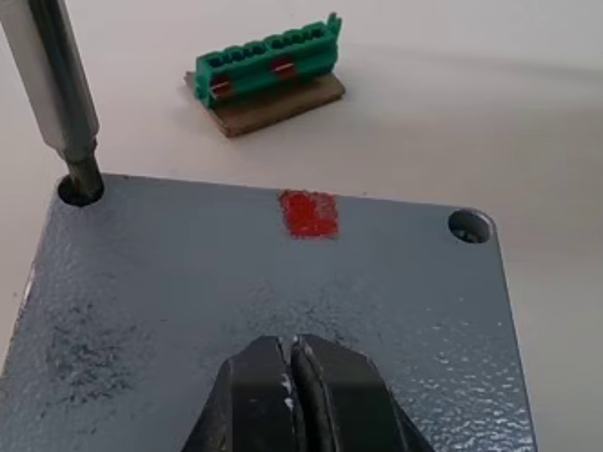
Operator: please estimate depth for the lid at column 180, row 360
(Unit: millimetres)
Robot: 89
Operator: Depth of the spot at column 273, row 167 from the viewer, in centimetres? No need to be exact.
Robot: 19
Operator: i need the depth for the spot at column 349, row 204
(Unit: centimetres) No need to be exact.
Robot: 11
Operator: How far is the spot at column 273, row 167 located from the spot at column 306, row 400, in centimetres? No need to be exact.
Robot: 11
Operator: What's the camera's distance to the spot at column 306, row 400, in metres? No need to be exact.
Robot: 0.09
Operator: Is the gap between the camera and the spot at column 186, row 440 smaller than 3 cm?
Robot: no
